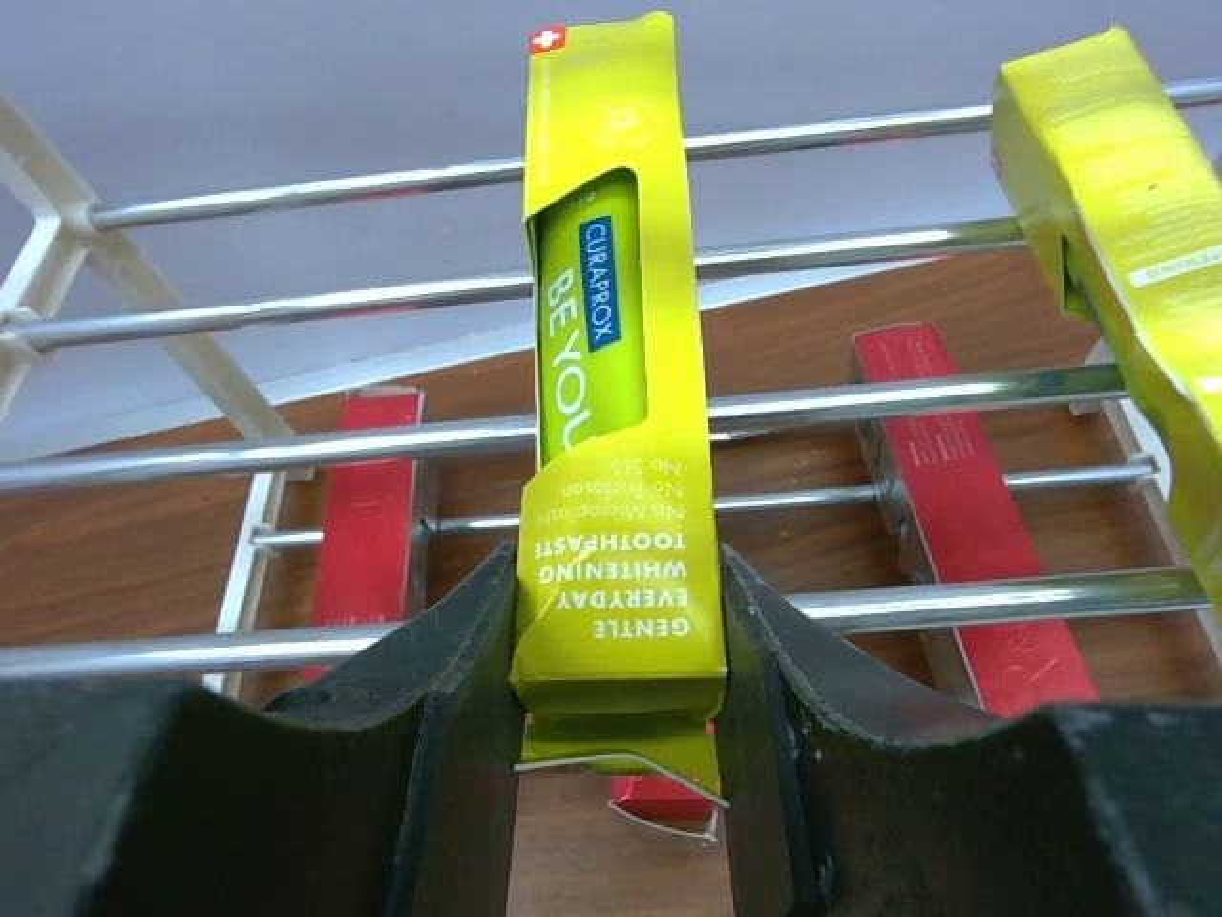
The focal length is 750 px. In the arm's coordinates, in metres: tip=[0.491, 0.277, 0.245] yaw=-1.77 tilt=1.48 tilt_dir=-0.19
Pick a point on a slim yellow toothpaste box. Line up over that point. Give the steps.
Slim yellow toothpaste box: pixel (608, 365)
Going straight down, the gripper lands at: (619, 560)
Offset right in the image ≈ 0.002 m
Offset up in the image ≈ 0.028 m
Image right, in the arm's axes = (cos(yaw), sin(yaw)) = (cos(-1.77), sin(-1.77)) = (-0.198, -0.980)
Image up, in the arm's axes = (-sin(yaw), cos(yaw)) = (0.980, -0.198)
Move = offset right × image right + offset up × image up = 0.002 × (-0.198, -0.980) + 0.028 × (0.980, -0.198) = (0.027, -0.008) m
Target = tip + move = (0.491, 0.277) + (0.027, -0.008) = (0.518, 0.269) m
Distance to move = √(0.027² + (-0.008)²) = 0.028 m
Lined up to begin with (within 0.02 m)? 0.028 ≥ 0.02, so no
